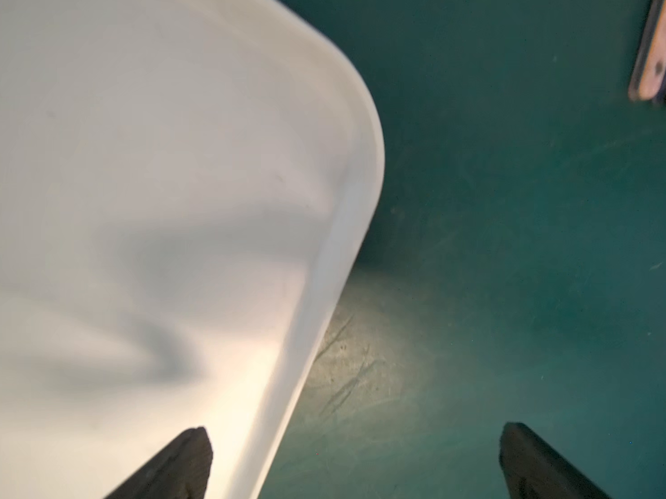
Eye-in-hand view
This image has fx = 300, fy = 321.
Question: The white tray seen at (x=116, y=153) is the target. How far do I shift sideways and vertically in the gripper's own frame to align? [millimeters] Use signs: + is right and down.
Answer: (-73, -72)

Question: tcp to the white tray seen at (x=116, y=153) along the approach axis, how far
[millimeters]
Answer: 32

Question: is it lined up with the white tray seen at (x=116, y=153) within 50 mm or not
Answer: nope

